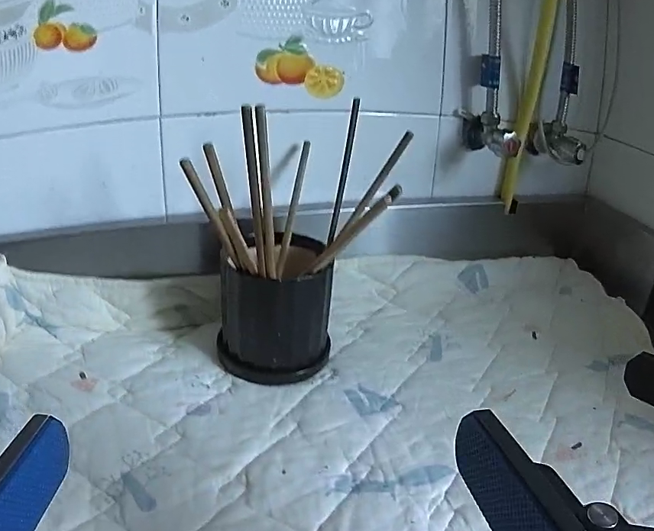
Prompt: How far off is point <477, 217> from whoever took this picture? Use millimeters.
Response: 701 mm

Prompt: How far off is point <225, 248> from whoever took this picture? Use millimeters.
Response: 443 mm

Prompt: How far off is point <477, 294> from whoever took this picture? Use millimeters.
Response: 666 mm

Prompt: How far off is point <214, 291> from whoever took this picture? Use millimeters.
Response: 581 mm

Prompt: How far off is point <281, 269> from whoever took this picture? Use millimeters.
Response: 482 mm

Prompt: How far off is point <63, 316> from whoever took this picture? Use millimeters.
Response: 508 mm

